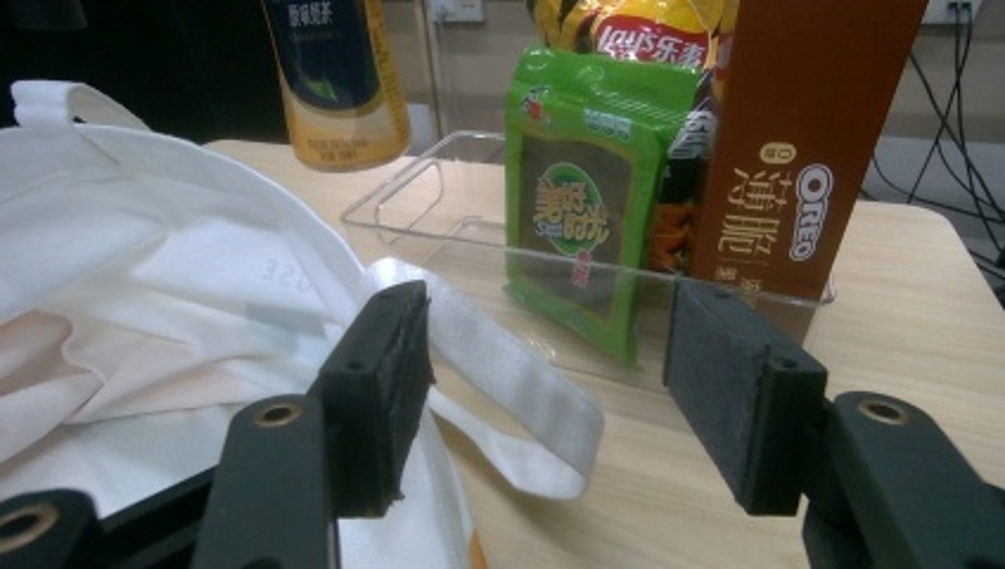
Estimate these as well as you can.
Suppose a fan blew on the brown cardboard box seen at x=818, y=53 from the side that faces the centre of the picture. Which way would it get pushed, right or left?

right

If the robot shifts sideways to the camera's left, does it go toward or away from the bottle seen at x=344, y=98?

toward

